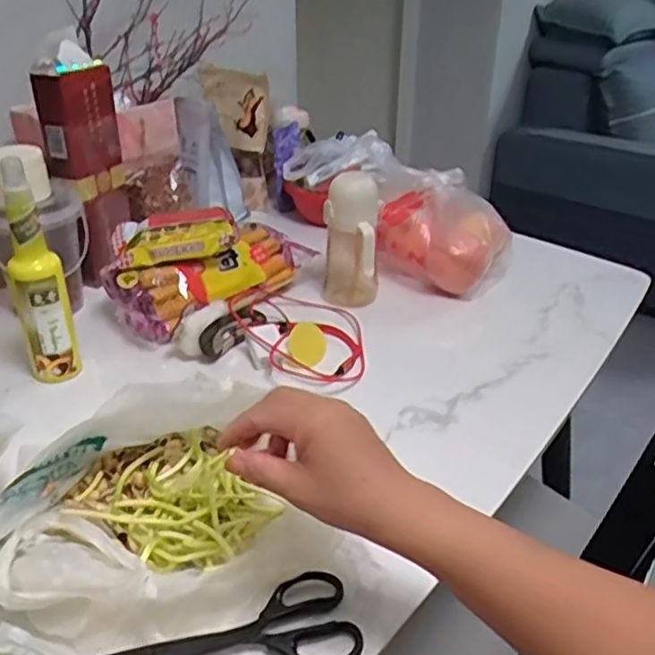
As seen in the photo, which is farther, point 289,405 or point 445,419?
point 445,419

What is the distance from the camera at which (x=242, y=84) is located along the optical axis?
111.4cm

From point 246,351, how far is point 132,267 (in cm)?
17.1

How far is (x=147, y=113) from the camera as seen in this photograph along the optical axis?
0.977 meters

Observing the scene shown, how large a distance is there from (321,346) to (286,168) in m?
0.419

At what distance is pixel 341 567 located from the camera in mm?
506

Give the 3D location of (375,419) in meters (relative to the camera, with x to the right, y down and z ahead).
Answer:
(0.072, 0.137, 0.977)

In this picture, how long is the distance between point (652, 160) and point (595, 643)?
1.990 metres

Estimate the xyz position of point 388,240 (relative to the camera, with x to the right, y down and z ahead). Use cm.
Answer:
(8.7, -12.5, 93.2)

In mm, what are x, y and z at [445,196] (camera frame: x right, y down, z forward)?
(167, -186, 925)

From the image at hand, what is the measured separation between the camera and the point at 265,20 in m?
1.300

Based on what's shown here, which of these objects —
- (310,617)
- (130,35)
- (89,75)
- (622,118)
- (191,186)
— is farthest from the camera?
(622,118)

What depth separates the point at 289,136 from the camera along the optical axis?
3.789 feet

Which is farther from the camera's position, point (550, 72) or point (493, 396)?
point (550, 72)

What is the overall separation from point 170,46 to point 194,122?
123 millimetres

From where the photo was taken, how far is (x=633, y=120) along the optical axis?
2137 millimetres

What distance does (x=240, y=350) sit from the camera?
0.783 m

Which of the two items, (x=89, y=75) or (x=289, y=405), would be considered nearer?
(x=289, y=405)

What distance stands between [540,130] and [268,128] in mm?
1500

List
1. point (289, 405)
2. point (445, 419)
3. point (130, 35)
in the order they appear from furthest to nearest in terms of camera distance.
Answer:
point (130, 35) → point (445, 419) → point (289, 405)

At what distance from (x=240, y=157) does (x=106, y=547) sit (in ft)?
2.718

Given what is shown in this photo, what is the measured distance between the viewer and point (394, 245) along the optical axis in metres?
0.924

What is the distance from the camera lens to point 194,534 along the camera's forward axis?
0.507 m
